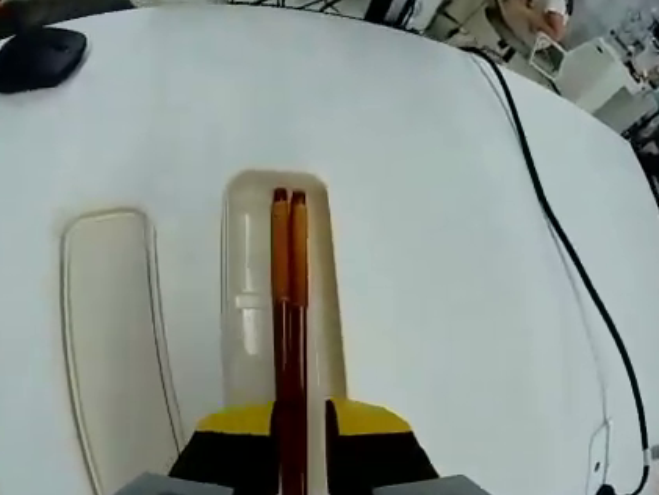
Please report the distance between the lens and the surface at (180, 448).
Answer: 120 mm
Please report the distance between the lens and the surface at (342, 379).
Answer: 146 mm
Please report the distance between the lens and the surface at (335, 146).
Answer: 208 mm
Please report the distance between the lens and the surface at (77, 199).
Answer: 145 mm
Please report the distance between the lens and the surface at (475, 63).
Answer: 332 mm
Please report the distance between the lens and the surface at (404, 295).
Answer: 184 mm
